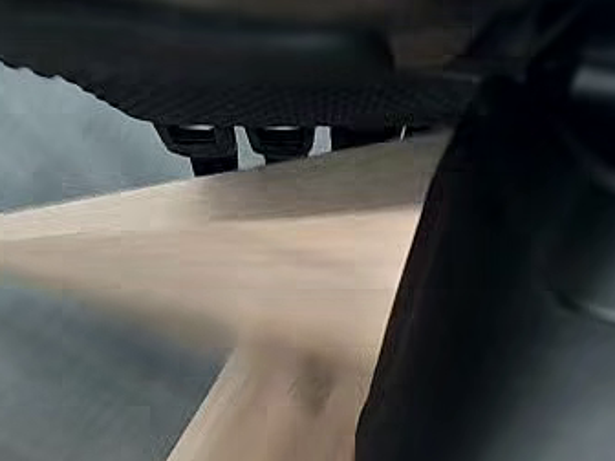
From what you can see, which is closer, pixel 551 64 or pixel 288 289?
pixel 551 64

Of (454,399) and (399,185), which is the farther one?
(399,185)

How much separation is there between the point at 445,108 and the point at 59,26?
0.044 m

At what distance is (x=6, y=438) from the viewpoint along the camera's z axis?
64.1 cm

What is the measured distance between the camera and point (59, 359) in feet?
2.239

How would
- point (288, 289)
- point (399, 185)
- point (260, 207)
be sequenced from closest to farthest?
1. point (399, 185)
2. point (260, 207)
3. point (288, 289)

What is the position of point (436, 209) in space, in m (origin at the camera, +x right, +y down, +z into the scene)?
(0.014, -0.002, 0.059)

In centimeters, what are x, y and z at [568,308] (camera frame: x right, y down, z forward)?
(2.2, 0.6, 4.5)

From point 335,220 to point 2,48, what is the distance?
2.45 inches

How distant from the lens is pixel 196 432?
2.384 feet

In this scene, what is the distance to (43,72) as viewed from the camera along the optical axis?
6.9cm

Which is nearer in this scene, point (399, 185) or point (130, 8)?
point (130, 8)

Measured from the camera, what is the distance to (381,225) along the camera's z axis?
4.09 inches

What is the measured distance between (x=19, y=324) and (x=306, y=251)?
63.2 cm

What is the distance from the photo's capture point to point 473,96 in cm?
6.1

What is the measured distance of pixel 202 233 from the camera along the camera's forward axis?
0.147 m

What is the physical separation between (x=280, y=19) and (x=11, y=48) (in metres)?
0.032

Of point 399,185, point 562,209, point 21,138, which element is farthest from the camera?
point 21,138

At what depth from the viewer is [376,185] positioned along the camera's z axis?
0.100 metres

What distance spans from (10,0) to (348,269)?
0.104 meters

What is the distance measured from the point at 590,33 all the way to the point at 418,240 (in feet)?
0.084

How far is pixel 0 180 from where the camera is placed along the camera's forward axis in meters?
0.649

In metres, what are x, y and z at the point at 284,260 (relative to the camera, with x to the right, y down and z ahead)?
(-0.006, 0.008, 0.152)
